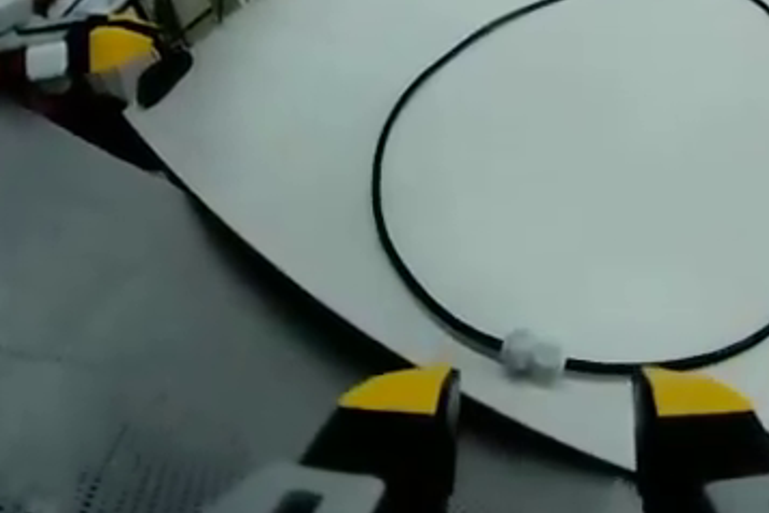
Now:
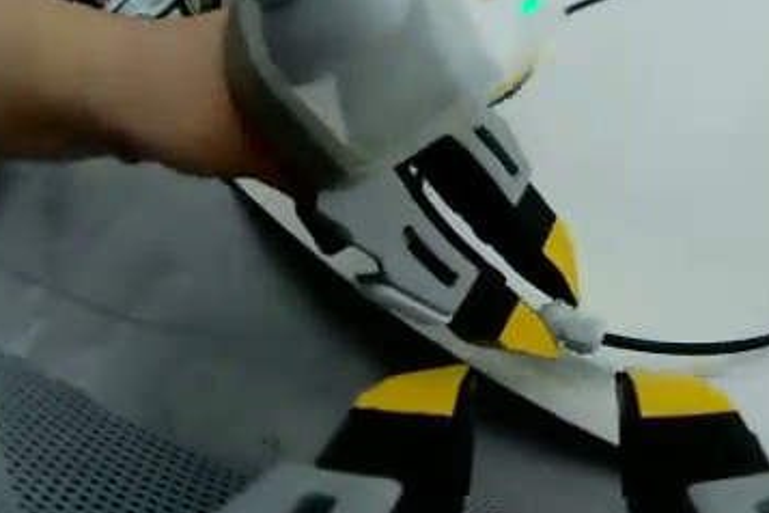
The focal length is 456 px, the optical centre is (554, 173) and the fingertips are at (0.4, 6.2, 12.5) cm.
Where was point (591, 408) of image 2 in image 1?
[557, 415]
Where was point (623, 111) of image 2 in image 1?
[574, 114]
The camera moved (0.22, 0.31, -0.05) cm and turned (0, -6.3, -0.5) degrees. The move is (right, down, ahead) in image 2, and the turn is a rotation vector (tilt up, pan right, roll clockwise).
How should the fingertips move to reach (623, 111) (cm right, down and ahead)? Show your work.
Same point in image 1: (574, 114)
Lens distortion: small
Corrected for the turn = (574, 114) rotated by (0, 6.3, 0.5) degrees = (625, 114)
Disparity in y = 114 − 111 = 3 px, too small to triangulate
Estimated depth ≈ 33.4 cm
Right of the camera ≈ 5.1 cm
Down from the camera ≈ -4.7 cm
Offset = (right, down, depth) − fingertips = (5.1, -4.7, 33.4) − (0.4, 6.2, 12.5) = (4.7, -10.9, 20.9) cm
Is that point where the fingertips would close? no
